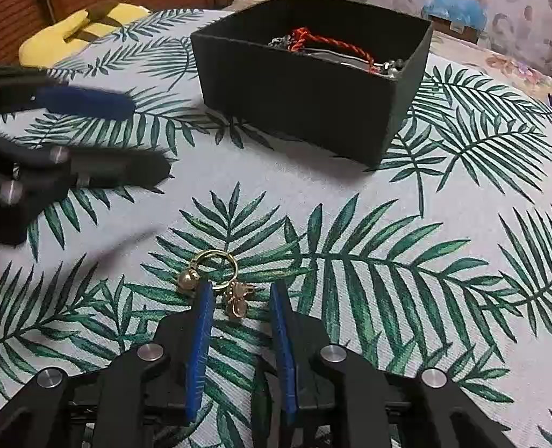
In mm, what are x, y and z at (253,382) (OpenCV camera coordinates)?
(-7, 59, 113)

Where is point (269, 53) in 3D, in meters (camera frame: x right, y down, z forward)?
(-0.002, -0.089, 0.157)

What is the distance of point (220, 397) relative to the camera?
109 mm

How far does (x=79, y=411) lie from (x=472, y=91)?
1.065 feet

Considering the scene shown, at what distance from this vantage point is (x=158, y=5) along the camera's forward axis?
0.94 m

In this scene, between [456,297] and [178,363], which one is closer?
[178,363]

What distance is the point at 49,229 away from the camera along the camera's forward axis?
156mm

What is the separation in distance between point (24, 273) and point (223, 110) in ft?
0.53

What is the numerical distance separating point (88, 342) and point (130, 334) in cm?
2.1

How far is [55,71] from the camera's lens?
0.30m

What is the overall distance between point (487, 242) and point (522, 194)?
57 millimetres

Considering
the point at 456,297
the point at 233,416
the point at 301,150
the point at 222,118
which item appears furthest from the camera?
the point at 222,118

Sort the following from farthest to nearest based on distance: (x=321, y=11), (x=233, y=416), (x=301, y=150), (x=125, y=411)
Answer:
(x=321, y=11) > (x=301, y=150) > (x=233, y=416) > (x=125, y=411)

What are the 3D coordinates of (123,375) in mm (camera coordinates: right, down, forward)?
(-33, 35, 64)

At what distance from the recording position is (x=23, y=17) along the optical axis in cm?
56.0

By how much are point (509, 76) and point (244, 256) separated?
4.061ft

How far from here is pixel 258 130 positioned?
0.659 ft

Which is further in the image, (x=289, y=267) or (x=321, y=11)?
(x=321, y=11)

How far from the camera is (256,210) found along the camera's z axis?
6.40 inches

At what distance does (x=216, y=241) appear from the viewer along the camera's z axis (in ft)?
0.50

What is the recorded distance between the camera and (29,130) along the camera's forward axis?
0.725ft

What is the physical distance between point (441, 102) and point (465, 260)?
0.465ft
